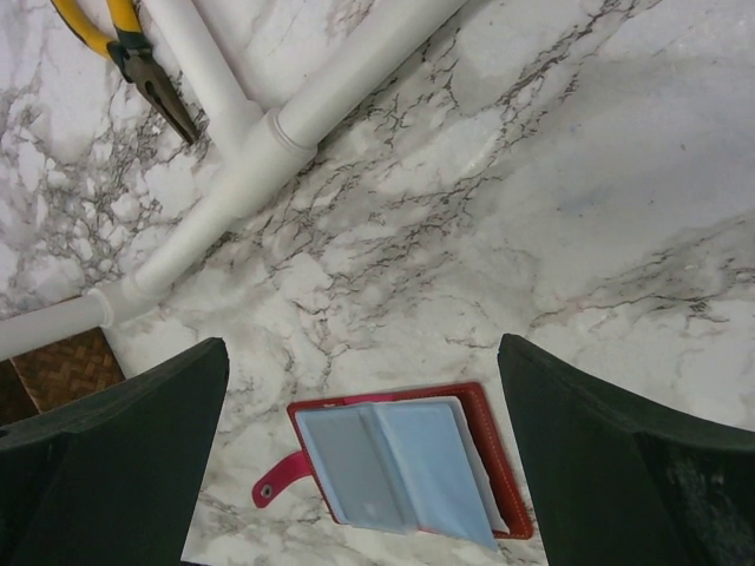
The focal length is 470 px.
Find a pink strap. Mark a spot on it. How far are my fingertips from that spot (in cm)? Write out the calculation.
Where the fingertips would meet: at (361, 347), depth ≈ 14.9 cm
Pink strap: at (291, 468), depth ≈ 35.7 cm
Ahead = object depth − fingertip depth = 35.7 − 14.9 = 20.8 cm
Right of the fingertips ≈ -6.3 cm
Down from the fingertips ≈ 12.2 cm
Distance = √(ahead² + right² + down²) = √(20.8² + (-6.3)² + 12.2²) = 24.9 cm
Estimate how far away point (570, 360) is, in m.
0.232
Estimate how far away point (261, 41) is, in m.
0.267
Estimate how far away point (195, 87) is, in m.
0.266
